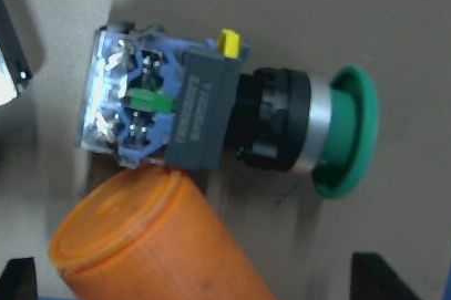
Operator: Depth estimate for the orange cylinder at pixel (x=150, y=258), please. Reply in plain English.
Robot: About 13.1cm.
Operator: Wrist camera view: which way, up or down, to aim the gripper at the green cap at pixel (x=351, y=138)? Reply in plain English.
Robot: Up from the camera's view.
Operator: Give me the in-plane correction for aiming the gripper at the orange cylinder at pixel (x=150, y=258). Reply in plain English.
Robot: The offset is 1.2cm left and 1.6cm up.
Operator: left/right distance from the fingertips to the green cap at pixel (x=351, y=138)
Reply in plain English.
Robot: Maybe 4.3cm right.
